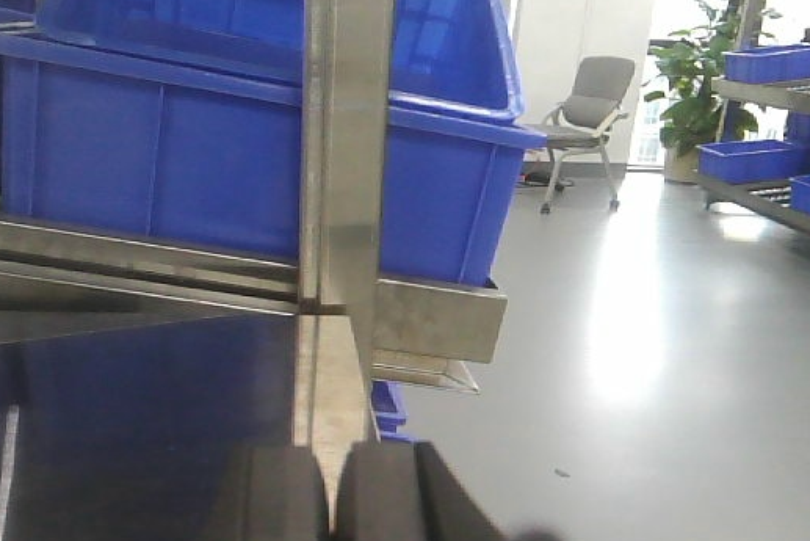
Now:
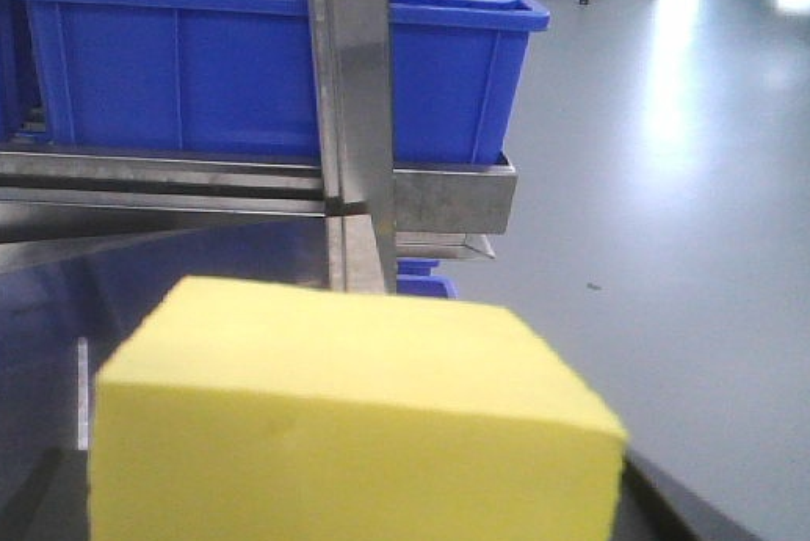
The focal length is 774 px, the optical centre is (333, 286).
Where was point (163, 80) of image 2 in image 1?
[139, 160]
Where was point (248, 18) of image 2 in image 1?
[238, 105]
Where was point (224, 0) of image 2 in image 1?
[216, 82]
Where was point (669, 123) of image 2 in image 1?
[629, 323]
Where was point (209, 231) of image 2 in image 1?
[166, 316]
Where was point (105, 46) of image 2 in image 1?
[82, 116]
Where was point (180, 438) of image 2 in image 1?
out of view
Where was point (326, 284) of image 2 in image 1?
[296, 375]
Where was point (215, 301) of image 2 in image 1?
moved
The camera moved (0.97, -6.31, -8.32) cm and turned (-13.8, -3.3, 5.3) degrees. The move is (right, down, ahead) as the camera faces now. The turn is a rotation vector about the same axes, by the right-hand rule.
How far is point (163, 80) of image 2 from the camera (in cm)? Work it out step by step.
In image 1: (139, 160)
Lens distortion: small
Corrected for the turn = (139, 160) rotated by (13.8, 3.3, -5.3) degrees = (154, -22)
Disparity in y = -22 - 80 = -102 px
Pixels from centre = -22 - 286 = -308 px
Depth = (focal length · move down - pixels from centre · move ahead) / disparity = (774 · (-6.31) - (-308) · (-8.32)) / (-102) = (-4883.94 - 2562.56) / (-102) = -7446.5 / (-102) = 73.0 cm
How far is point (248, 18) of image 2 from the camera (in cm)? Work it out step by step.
In image 1: (238, 105)
Lens distortion: small
Corrected for the turn = (238, 105) rotated by (13.8, 3.3, -5.3) degrees = (250, -97)
Disparity in y = -97 - 18 = -115 px
Pixels from centre = -97 - 286 = -383 px
Depth = (focal length · move down - pixels from centre · move ahead) / disparity = (774 · (-6.31) - (-383) · (-8.32)) / (-115) = (-4883.94 - 3186.56) / (-115) = -8070.5 / (-115) = 70.2 cm
